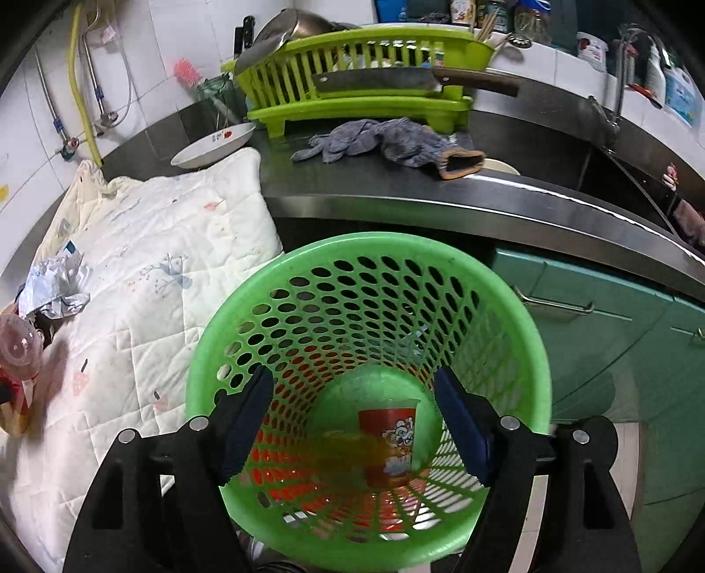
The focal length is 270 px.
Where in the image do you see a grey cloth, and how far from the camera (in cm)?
[379, 141], 28.9 cm

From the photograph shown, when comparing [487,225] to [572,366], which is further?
[572,366]

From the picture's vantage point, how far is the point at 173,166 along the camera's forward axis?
469 millimetres

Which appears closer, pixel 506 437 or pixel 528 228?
pixel 506 437

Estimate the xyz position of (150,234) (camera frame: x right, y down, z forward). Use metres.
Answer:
(-0.242, -0.079, 0.253)

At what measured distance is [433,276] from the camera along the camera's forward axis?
0.828ft

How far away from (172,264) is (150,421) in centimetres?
16.2

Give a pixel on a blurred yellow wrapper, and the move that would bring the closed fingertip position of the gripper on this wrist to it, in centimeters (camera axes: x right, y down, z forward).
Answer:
(348,450), offset (-0.4, 16.0, 18.8)

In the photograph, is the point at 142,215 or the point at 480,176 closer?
the point at 480,176

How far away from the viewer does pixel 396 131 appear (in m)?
0.260

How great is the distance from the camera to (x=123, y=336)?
0.183 m

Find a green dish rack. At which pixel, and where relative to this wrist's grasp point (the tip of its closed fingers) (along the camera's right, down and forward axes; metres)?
(360, 109), offset (0.013, -0.340, 0.227)

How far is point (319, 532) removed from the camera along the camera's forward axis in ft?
0.424

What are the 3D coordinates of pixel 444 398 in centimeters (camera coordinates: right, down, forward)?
(3.8, 4.0, 10.1)

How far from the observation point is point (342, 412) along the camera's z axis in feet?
1.202

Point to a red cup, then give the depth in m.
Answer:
[388, 441], 0.312 m

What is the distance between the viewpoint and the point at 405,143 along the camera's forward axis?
256mm

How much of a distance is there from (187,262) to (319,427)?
0.275 m

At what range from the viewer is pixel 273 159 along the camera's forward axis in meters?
0.346

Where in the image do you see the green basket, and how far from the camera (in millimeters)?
[370, 240], 252 millimeters

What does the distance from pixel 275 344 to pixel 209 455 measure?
0.217 metres

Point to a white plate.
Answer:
[212,146]

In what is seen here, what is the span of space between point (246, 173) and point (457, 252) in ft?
0.784
